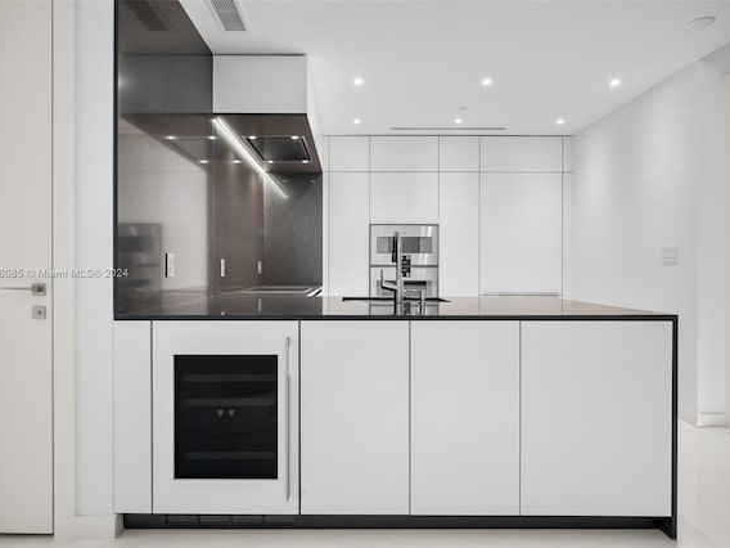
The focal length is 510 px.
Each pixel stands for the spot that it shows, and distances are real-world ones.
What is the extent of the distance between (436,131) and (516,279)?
1.81 meters

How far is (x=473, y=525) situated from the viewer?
1993 millimetres

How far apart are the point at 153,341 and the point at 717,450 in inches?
125

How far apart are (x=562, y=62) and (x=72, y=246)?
3.20m

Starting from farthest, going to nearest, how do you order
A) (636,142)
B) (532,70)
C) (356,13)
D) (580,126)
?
(580,126)
(636,142)
(532,70)
(356,13)

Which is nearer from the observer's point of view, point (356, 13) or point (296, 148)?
point (356, 13)

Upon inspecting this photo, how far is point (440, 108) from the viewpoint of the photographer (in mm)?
4499

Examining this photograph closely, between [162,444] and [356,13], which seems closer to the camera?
[162,444]

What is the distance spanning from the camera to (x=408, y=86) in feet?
12.9

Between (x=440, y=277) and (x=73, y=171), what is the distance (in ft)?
13.3

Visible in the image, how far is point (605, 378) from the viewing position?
6.27 ft

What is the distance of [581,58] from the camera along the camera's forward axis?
340 centimetres

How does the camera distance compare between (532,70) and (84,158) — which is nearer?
(84,158)

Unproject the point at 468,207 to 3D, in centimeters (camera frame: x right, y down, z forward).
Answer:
(113, -72, 549)

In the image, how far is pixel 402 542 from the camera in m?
1.91

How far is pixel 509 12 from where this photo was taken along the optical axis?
2.77 meters

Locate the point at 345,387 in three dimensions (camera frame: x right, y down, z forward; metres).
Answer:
(-0.08, 0.44, 1.94)

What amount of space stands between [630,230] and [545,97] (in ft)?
4.51

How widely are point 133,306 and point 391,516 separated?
1343mm

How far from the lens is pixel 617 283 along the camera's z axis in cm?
458

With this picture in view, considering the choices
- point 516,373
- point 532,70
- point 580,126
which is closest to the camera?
point 516,373

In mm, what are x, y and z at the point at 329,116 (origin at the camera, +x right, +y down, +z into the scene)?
(-328, -1471, 4735)

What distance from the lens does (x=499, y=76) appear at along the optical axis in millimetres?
3722
